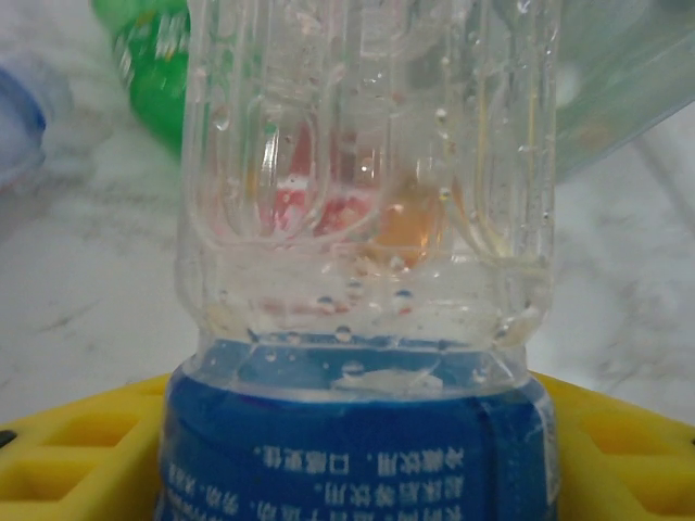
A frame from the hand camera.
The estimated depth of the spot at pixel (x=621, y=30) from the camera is 26.7 cm.
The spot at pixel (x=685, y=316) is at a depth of 42.0 cm.
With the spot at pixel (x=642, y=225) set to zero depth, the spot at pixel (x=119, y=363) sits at -28.2 cm.
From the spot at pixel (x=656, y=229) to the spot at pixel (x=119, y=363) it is 54.6 cm.
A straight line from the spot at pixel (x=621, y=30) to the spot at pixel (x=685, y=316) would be 30.3 cm long.
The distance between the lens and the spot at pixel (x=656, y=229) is 47.9 cm.
